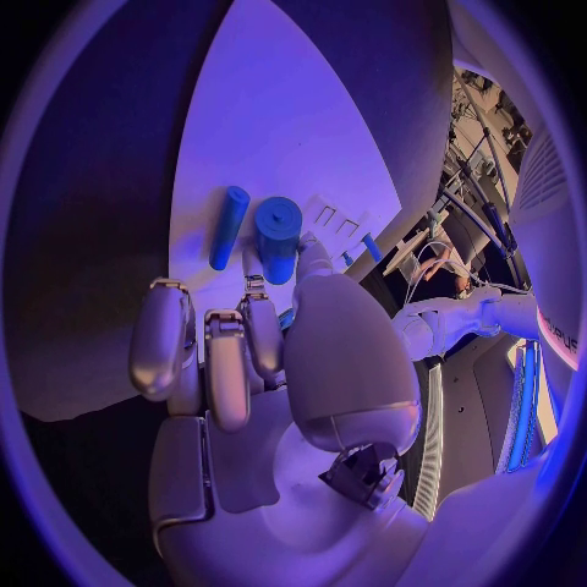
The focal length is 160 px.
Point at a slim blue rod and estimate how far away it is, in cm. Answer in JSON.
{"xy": [228, 225], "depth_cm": 9.2}
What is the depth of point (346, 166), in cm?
12.6
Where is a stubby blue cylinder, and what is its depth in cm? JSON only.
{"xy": [278, 234], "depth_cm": 10.4}
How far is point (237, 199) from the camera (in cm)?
8.3
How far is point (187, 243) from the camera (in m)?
0.099
